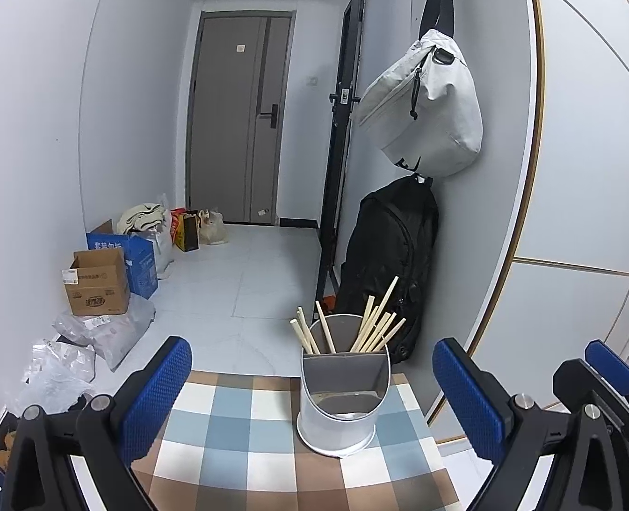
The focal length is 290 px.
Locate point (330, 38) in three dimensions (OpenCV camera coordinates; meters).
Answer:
(0.148, -1.876, 1.967)

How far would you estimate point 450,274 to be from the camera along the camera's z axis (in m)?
0.53

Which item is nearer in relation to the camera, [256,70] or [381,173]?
[381,173]

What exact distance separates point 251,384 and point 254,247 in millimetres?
1698

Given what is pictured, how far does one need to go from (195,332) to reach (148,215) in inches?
25.65

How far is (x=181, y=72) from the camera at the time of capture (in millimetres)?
1914

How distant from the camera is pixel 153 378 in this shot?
0.07 meters

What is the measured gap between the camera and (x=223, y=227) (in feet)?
6.92

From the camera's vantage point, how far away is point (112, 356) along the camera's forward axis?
0.82 metres

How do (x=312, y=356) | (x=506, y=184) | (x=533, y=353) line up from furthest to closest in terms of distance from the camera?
(x=533, y=353) → (x=506, y=184) → (x=312, y=356)

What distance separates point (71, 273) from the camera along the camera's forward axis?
816mm

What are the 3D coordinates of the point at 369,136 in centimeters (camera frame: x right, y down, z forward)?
(10.0, -21.6, 48.5)

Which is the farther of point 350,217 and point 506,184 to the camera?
point 350,217

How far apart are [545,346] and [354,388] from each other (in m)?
0.54

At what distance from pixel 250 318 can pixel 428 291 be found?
0.91 m

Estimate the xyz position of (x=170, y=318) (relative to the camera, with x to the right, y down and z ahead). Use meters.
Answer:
(-0.668, 0.289, 1.199)

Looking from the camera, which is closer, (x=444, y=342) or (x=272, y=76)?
(x=444, y=342)

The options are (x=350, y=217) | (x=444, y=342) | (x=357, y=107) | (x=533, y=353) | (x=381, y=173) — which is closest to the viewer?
(x=444, y=342)

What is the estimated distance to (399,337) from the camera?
0.59 metres

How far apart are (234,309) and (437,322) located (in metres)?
1.03

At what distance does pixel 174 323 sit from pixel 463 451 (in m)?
1.28

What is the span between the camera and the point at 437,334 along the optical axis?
557 mm

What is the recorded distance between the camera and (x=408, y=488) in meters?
0.28
